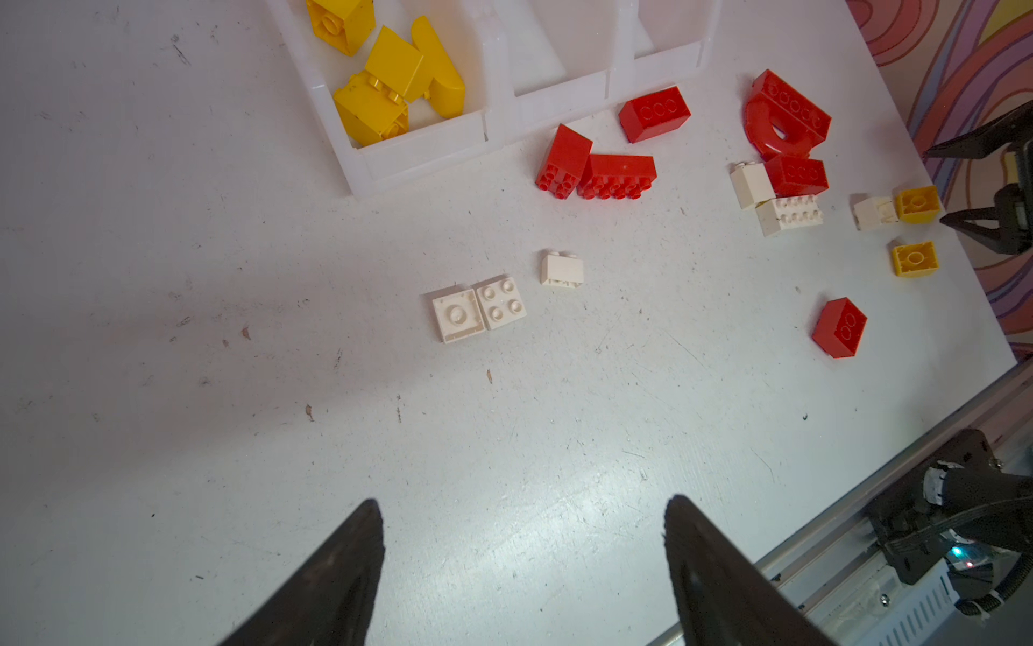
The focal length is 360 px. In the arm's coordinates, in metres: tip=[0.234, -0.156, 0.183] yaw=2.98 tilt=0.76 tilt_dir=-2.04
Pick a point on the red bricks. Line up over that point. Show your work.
Red bricks: pixel (592, 167)
Where the gripper would land: (447, 456)
Error right in the image ≈ 0.106 m
Error up in the image ≈ 0.214 m
Image right, in the arm's axes = (cos(yaw), sin(yaw)) = (cos(2.98), sin(2.98)) = (-0.987, 0.161)
Image up, in the arm's axes = (-sin(yaw), cos(yaw)) = (-0.161, -0.987)
Move = error right · image right + error up · image up = 0.106 · (-0.987, 0.161) + 0.214 · (-0.161, -0.987) = (-0.139, -0.194) m
New position = tip + move = (0.234, -0.156) + (-0.139, -0.194) = (0.095, -0.350) m
Length of the move = √((-0.139)² + (-0.194)²) = 0.239 m
Lined up before the move (within 0.02 m)? 0.239 ≥ 0.02, so no
